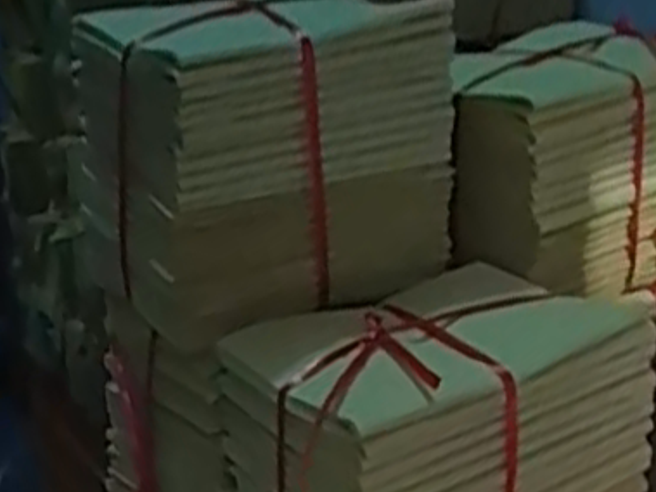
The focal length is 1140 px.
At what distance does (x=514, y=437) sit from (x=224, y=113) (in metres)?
0.185

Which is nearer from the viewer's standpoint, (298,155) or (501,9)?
(298,155)

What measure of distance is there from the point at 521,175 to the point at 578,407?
128 millimetres

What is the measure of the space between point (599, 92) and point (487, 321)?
14.2 cm

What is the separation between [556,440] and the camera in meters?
0.489

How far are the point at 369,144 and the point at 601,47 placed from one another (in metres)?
0.168

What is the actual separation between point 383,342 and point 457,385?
54 millimetres

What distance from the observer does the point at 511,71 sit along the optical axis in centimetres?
58.2

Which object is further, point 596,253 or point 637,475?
point 596,253

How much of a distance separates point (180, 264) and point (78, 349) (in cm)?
128.9

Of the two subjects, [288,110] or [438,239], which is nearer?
[288,110]

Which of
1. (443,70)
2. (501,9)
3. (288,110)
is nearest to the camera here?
(288,110)

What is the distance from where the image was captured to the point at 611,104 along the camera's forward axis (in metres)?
0.581

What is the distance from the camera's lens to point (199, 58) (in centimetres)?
46.8

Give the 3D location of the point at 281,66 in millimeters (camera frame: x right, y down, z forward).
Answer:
(-21, -81, 513)

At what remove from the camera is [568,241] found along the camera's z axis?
587mm

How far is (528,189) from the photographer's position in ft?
1.863

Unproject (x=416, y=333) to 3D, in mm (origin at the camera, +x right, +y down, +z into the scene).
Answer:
(39, 39, 508)

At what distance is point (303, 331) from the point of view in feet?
1.768

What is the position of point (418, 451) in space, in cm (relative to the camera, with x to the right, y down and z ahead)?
(3.5, 8.1, 44.9)

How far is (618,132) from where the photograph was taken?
589 millimetres

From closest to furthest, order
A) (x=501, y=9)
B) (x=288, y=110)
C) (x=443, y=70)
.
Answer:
(x=288, y=110) → (x=443, y=70) → (x=501, y=9)

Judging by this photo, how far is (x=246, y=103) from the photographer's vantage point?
0.496 m
